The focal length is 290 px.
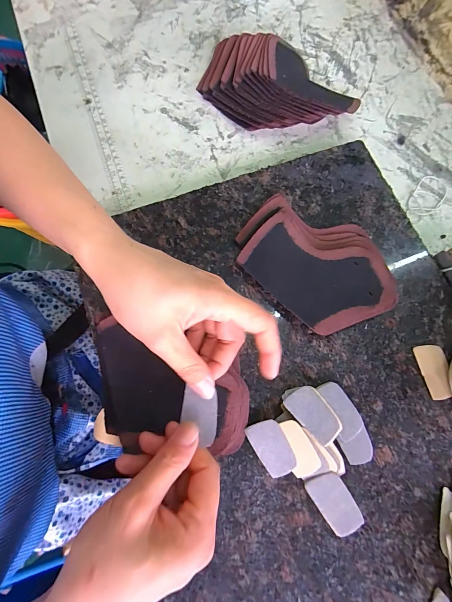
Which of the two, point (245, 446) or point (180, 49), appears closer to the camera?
point (245, 446)

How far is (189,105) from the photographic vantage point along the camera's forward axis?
0.382m

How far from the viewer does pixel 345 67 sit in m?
0.401

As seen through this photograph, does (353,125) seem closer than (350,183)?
No

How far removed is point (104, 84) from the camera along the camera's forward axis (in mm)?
390

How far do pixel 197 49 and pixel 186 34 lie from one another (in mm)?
37

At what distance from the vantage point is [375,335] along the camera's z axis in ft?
0.940

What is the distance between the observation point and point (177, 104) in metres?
0.382

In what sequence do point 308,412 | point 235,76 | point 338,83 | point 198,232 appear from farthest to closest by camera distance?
point 338,83, point 235,76, point 198,232, point 308,412

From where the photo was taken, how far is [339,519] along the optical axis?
0.241 metres

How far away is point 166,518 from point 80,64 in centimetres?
53.5

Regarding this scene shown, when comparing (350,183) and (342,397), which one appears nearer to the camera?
(342,397)

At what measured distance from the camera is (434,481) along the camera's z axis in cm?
25.4

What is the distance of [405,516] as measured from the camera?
24.7 centimetres

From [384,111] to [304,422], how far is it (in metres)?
0.406

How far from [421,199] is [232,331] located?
29.9cm

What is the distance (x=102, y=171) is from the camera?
354mm

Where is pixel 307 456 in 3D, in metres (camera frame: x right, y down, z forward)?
(0.070, 0.134, 0.250)

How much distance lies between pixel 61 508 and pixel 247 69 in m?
0.557

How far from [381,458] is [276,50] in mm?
483

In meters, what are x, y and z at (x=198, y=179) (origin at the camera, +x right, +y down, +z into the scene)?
(-0.034, -0.149, 0.354)

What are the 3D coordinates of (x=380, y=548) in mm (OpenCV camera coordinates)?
(129, 207, 241)

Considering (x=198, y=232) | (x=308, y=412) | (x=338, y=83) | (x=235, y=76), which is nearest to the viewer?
(x=308, y=412)
